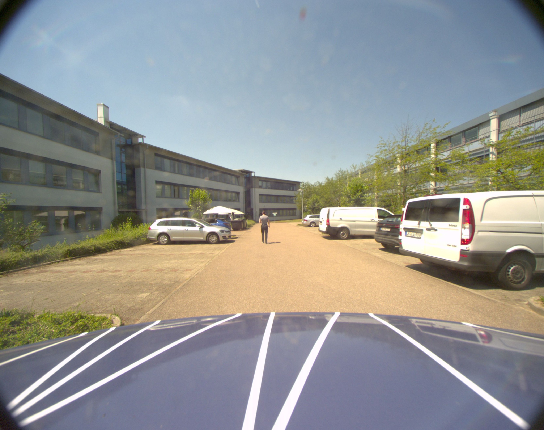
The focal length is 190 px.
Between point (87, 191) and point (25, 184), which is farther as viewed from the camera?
point (87, 191)

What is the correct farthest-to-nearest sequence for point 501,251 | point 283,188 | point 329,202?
1. point 283,188
2. point 329,202
3. point 501,251

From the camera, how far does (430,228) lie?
4.20 m

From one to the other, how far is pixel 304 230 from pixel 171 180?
17.7 m

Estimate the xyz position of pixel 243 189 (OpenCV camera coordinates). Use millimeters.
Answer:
(-5997, -5683, 38663)

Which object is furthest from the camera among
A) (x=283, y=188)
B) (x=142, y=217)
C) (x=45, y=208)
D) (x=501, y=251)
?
(x=283, y=188)

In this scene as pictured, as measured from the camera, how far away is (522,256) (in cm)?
346

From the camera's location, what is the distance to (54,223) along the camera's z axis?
13.2m

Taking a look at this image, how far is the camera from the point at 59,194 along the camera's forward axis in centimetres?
1338

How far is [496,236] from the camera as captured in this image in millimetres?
3441

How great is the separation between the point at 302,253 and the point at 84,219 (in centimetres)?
1806

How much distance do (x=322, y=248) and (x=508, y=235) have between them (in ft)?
20.1

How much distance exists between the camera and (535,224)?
354 centimetres

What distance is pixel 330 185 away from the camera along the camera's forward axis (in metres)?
32.1

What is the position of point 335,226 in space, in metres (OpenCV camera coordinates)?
(3.57, 0.52, 10.85)

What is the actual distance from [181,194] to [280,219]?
84.4 ft

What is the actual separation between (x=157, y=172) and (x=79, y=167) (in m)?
7.92

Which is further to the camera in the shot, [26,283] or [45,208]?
[45,208]

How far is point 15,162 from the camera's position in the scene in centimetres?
1125

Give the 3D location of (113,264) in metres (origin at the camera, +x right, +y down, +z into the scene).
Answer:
(-5.63, 1.67, 6.73)

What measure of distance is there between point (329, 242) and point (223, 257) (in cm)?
592

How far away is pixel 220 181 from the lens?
3253cm

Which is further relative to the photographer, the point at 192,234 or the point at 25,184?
the point at 25,184
